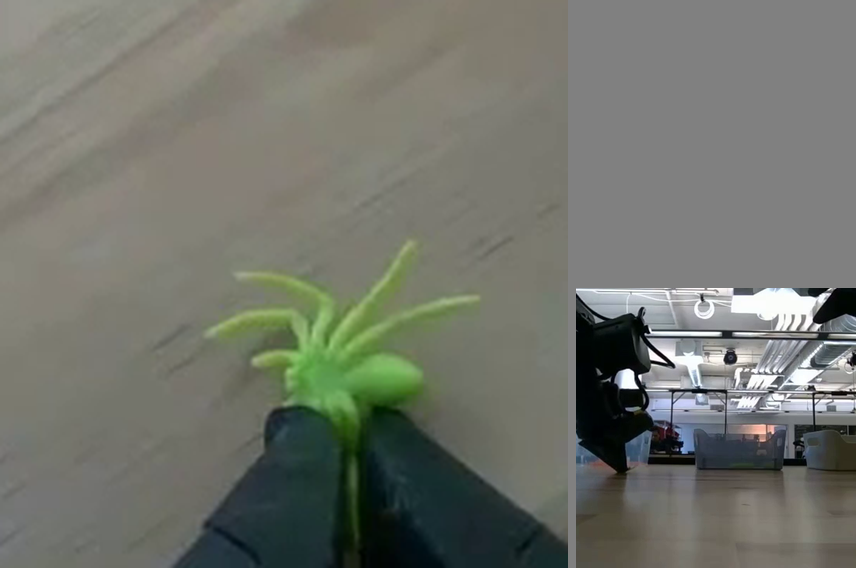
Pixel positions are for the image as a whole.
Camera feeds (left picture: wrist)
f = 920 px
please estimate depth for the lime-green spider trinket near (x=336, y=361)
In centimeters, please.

About 10.7 centimeters.

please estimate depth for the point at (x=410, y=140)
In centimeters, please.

About 11.2 centimeters.

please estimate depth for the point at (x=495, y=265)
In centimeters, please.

About 10.8 centimeters.

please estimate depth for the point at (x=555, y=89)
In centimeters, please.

About 11.1 centimeters.

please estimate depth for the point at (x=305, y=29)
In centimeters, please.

About 11.6 centimeters.

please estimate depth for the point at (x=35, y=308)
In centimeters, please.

About 11.1 centimeters.

